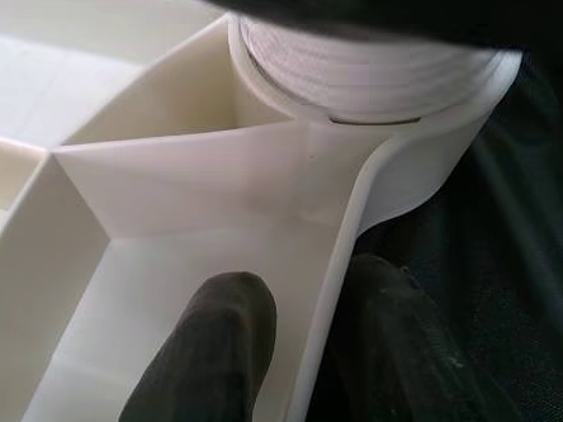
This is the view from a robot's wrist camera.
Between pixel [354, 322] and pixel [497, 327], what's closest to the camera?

pixel [354, 322]

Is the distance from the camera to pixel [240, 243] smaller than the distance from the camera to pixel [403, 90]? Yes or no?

No.

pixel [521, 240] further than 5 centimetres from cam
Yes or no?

Yes.

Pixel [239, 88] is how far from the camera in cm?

10.8

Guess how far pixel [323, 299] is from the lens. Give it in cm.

7.3

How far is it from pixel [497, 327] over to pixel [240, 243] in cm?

6.1

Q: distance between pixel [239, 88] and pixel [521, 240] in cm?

7.1

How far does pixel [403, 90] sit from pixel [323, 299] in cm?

4.0

